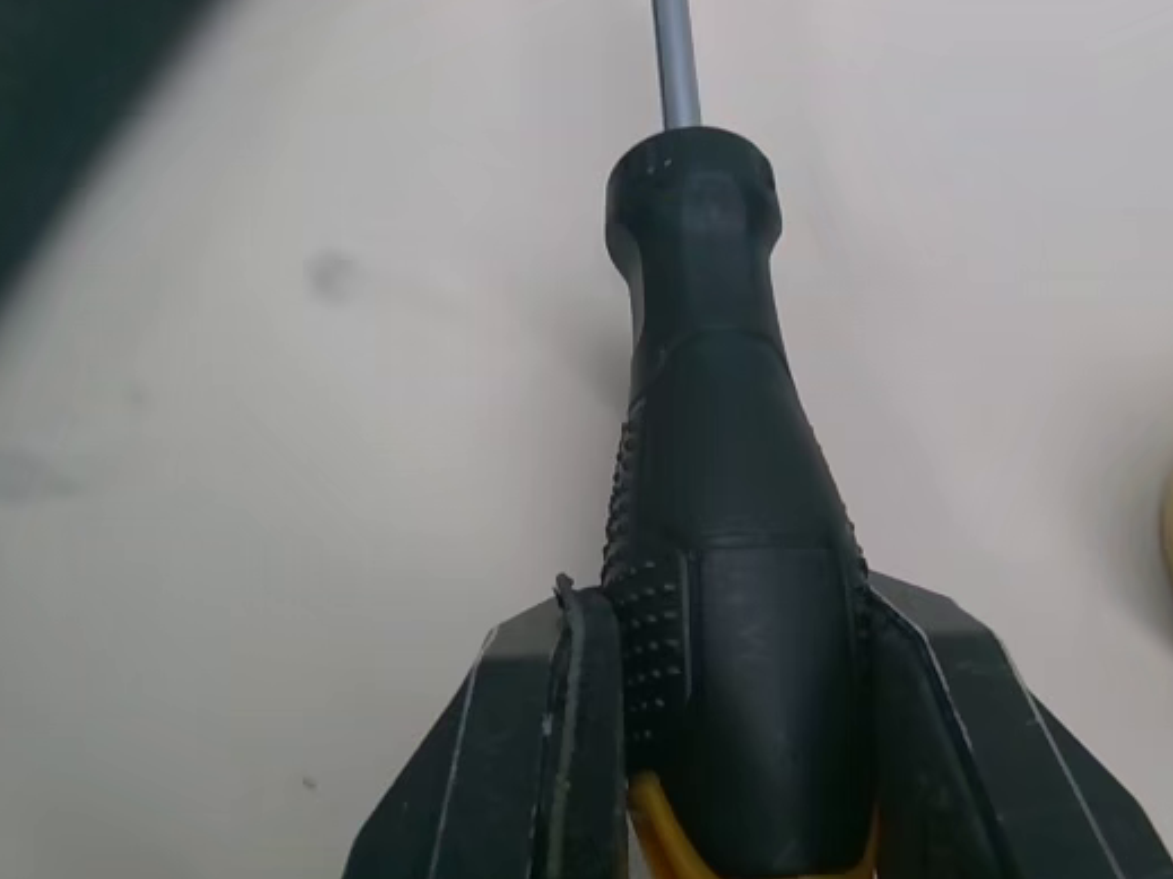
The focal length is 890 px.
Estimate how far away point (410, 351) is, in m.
0.133
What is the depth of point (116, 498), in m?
0.126
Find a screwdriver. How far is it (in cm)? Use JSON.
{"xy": [737, 590], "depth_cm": 8.0}
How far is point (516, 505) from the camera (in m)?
0.121
